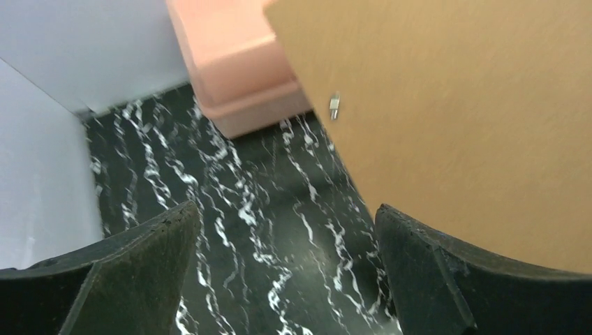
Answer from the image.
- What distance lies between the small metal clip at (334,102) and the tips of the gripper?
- 5.6 inches
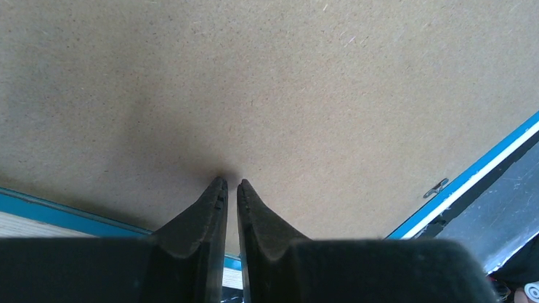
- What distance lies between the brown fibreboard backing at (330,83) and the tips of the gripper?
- 2.5 inches
